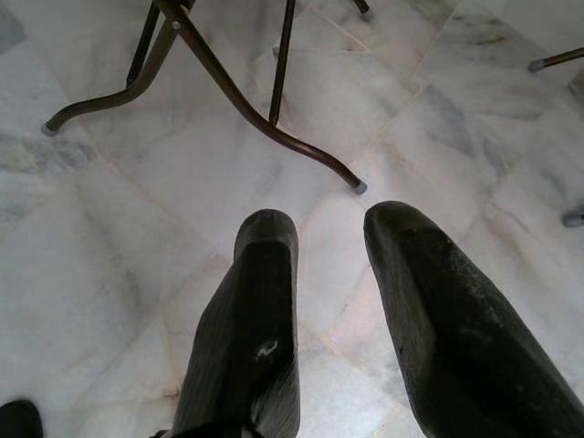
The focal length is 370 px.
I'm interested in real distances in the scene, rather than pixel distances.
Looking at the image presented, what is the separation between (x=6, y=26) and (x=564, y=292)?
1358 mm

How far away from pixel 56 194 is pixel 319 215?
1.674 ft

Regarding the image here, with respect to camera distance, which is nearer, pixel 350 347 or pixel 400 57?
pixel 350 347

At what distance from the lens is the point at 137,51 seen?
64.3 centimetres

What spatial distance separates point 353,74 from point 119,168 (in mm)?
564

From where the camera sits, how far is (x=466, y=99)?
878 millimetres

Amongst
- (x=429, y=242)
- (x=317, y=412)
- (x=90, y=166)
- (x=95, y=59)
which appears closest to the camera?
(x=429, y=242)

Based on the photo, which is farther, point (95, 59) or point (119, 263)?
point (95, 59)

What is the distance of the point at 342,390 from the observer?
632mm

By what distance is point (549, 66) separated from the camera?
924 mm

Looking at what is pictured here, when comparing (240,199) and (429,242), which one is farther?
(240,199)

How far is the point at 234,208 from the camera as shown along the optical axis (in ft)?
2.360

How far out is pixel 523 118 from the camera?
0.880m

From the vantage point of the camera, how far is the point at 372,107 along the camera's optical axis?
840 millimetres

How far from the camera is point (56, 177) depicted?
70.6 cm

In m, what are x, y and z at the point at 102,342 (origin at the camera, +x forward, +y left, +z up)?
(0.615, 0.320, -0.220)

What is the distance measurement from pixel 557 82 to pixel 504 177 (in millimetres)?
334

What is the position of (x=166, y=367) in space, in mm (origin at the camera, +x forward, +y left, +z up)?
(612, 210, -260)

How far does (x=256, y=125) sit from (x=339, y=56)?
39.1 centimetres

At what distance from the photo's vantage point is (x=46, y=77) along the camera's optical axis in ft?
2.609

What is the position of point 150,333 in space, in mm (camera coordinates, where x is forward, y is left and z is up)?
(627, 243, -208)

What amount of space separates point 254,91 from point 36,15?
550 mm

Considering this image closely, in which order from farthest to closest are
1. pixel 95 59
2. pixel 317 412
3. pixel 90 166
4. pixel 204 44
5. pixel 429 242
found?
1. pixel 95 59
2. pixel 90 166
3. pixel 317 412
4. pixel 204 44
5. pixel 429 242
